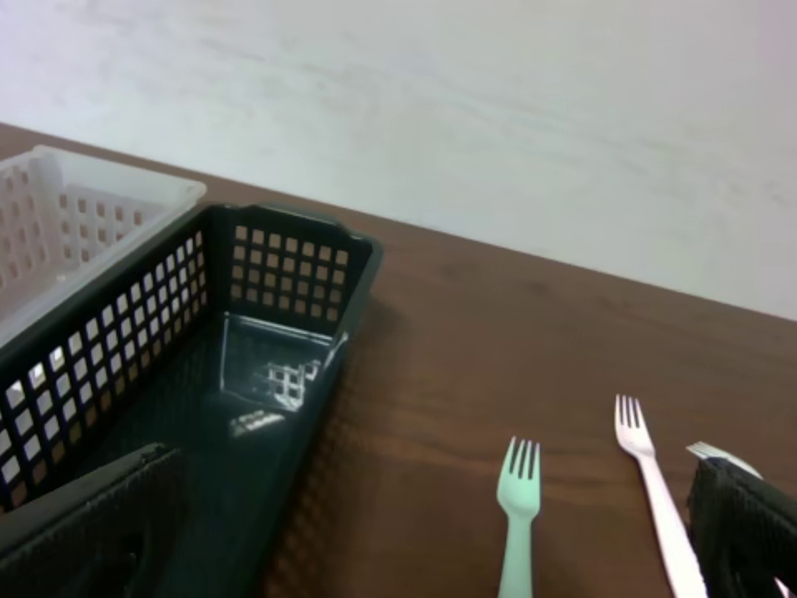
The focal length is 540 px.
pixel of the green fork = [520, 515]
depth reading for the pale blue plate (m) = Not in view
